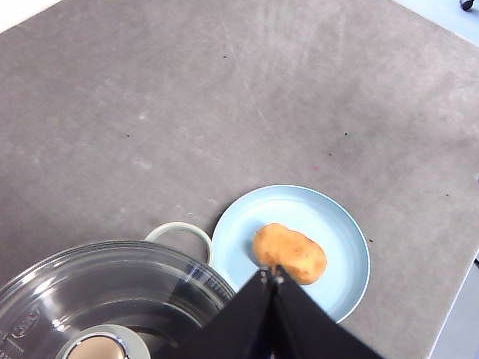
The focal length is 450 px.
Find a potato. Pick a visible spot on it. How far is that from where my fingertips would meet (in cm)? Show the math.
Where the fingertips would meet: pixel (271, 280), depth ≈ 13.3 cm
Potato: pixel (278, 245), depth ≈ 54.5 cm
Ahead = object depth - fingertip depth = 54.5 - 13.3 = 41.2 cm
Right of the fingertips ≈ 0.9 cm
Down from the fingertips ≈ 4.2 cm
Distance = sqrt(ahead^2 + right^2 + down^2) = sqrt(41.2^2 + 0.9^2 + 4.2^2) = 41.4 cm
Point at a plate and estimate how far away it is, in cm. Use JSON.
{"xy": [296, 207], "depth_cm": 62.5}
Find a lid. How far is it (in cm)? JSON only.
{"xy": [107, 305], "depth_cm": 43.8}
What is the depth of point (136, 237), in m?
0.572
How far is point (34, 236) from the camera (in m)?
0.553
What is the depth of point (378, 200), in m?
0.653
